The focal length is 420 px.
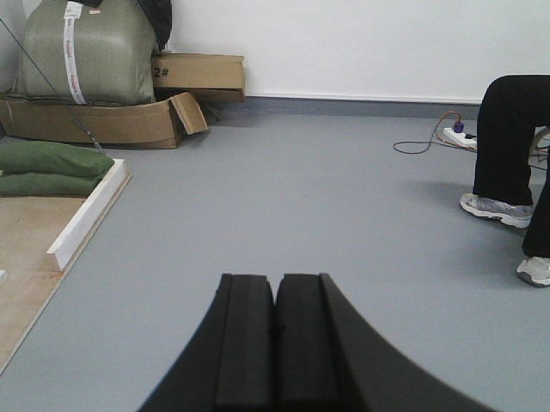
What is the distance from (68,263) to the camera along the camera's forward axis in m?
1.461

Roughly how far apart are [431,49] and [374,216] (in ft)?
4.146

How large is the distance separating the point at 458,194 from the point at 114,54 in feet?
5.661

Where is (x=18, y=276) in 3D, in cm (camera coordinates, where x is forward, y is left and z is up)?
(139.4, 83.4, -27.9)

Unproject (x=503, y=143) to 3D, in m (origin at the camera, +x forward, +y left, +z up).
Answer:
(1.621, -0.863, 0.181)

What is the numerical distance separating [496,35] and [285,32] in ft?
3.873

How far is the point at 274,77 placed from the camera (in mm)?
2623

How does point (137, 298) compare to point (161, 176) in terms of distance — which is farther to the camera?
point (161, 176)

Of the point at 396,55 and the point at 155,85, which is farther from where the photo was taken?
the point at 396,55

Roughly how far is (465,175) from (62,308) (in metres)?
1.817

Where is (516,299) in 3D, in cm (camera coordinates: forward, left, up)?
(138.5, -78.2, -34.9)

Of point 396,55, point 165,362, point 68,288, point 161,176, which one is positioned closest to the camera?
point 165,362

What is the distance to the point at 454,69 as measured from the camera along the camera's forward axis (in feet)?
8.295

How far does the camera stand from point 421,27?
7.887ft

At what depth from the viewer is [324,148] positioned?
231.8 cm

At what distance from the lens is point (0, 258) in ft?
4.820

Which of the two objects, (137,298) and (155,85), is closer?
(137,298)

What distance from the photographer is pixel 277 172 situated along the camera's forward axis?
6.799 ft

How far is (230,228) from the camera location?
5.480 ft

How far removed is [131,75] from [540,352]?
6.420ft

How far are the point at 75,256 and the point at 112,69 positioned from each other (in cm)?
96.8

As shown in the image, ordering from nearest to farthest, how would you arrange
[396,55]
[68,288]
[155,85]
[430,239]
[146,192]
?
[68,288], [430,239], [146,192], [155,85], [396,55]

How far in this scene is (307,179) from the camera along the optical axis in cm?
201.4
